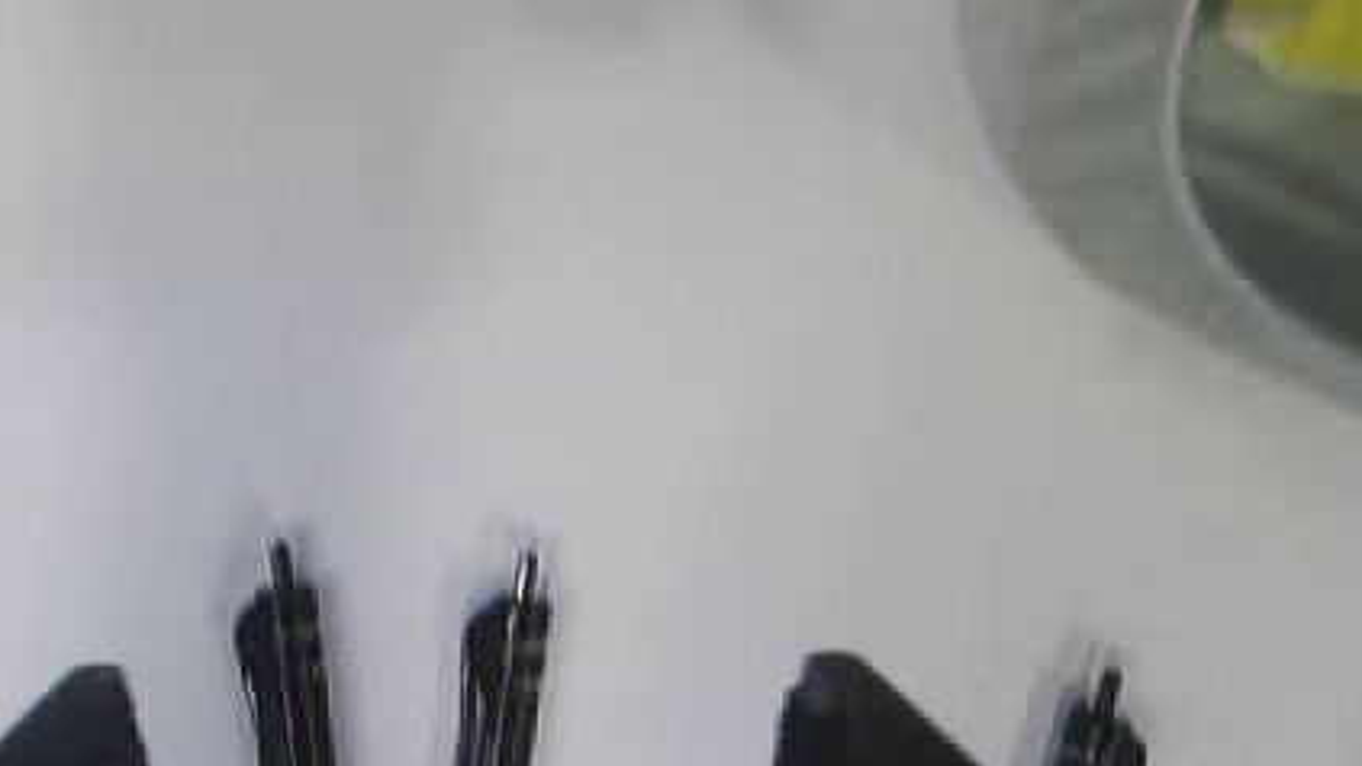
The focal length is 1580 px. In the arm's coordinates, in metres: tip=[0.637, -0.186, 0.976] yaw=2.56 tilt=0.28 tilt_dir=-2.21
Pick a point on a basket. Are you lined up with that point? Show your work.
Basket: at (1093, 20)
Spot straight below the gripper: (418, 370)
Error right in the picture ~ 0.108 m
Error up in the picture ~ 0.061 m
Picture right, in the arm's axes = (cos(yaw), sin(yaw)) = (cos(2.56), sin(2.56)) = (-0.836, 0.549)
Picture up, in the arm's axes = (-sin(yaw), cos(yaw)) = (-0.549, -0.836)
Move = error right * picture right + error up * picture up = 0.108 * (-0.836, 0.549) + 0.061 * (-0.549, -0.836) = (-0.124, 0.008) m
Goal = tip + move = (0.637, -0.186) + (-0.124, 0.008) = (0.513, -0.178) m
Distance to move = sqrt((-0.124)**2 + 0.008**2) = 0.124 m
Lined up (within 0.02 m)? 0.124 >= 0.02, so no
